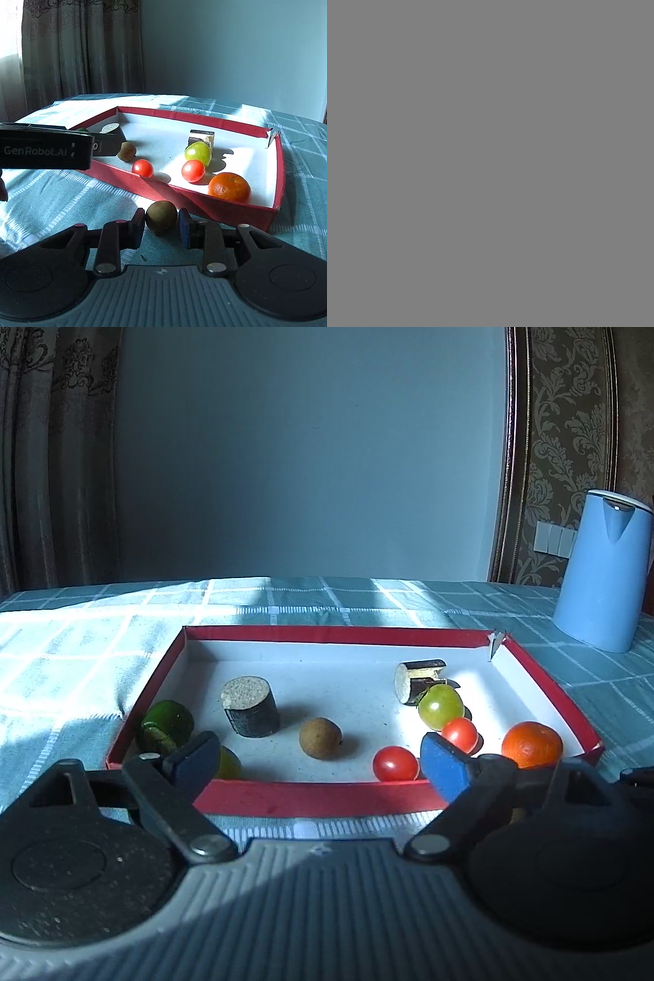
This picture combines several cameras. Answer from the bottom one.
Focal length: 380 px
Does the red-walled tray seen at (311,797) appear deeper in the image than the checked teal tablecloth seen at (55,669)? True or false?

false

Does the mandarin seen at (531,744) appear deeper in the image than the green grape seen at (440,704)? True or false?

false

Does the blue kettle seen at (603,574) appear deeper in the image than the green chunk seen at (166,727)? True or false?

true

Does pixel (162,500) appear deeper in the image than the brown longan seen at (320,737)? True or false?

true

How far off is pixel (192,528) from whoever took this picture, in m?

1.089 metres

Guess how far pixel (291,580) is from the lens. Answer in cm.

59.7 centimetres

